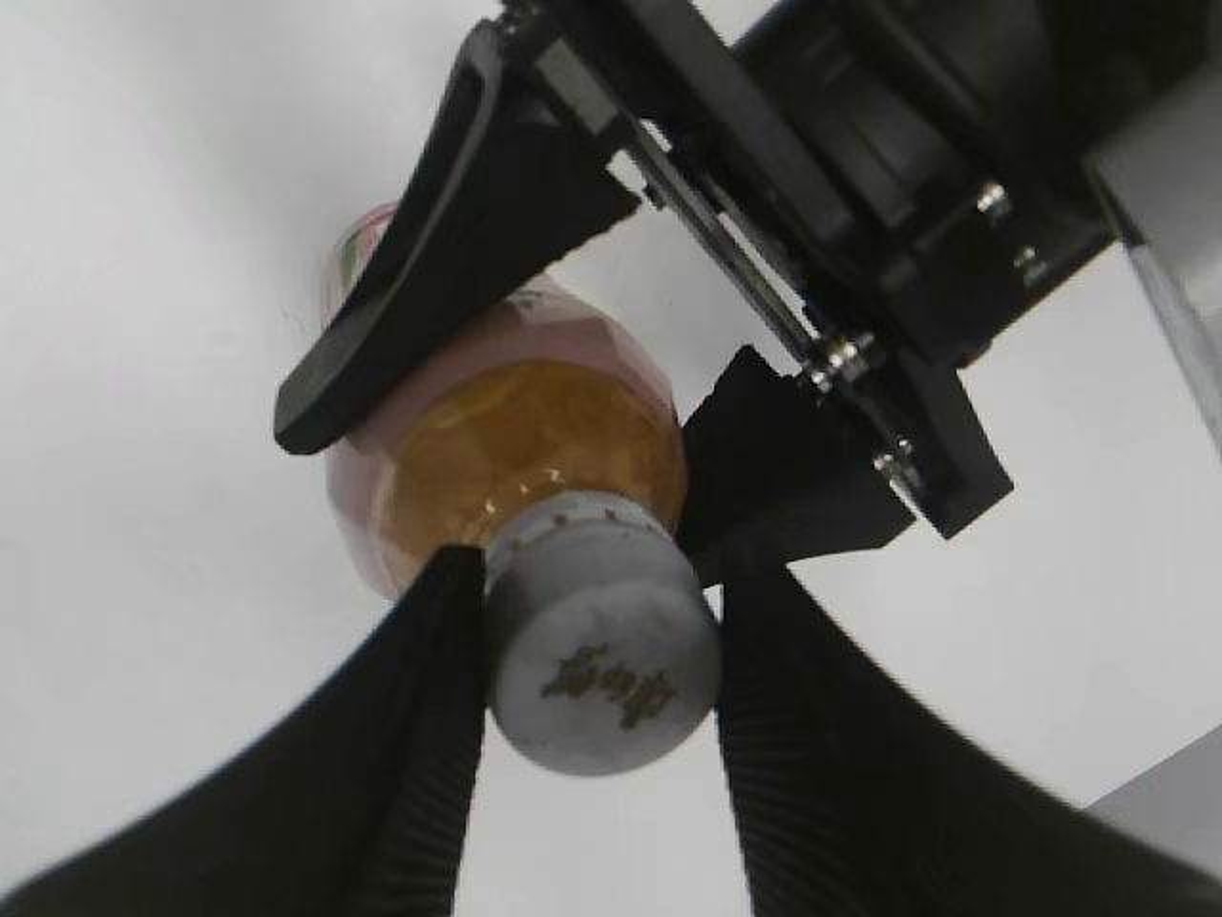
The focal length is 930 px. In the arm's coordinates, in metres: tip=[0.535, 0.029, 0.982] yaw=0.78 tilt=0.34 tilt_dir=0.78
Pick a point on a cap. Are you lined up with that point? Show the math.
Cap: pixel (602, 660)
Where the gripper would land: (606, 619)
Offset right in the picture: about -0.004 m
Offset up in the picture: about 0.002 m
Picture right, in the arm's axes = (cos(yaw), sin(yaw)) = (cos(0.78), sin(0.78)) = (0.711, 0.703)
Picture up, in the arm's axes = (-sin(yaw), cos(yaw)) = (-0.703, 0.711)
Move = offset right * picture right + offset up * picture up = -0.004 * (0.711, 0.703) + 0.002 * (-0.703, 0.711) = (-0.004, -0.001) m
Goal = tip + move = (0.535, 0.029) + (-0.004, -0.001) = (0.531, 0.028) m
Distance to move = sqrt((-0.004)^2 + (-0.001)^2) = 0.004 m
Lined up (within 0.02 m)? 0.004 < 0.02, so yes
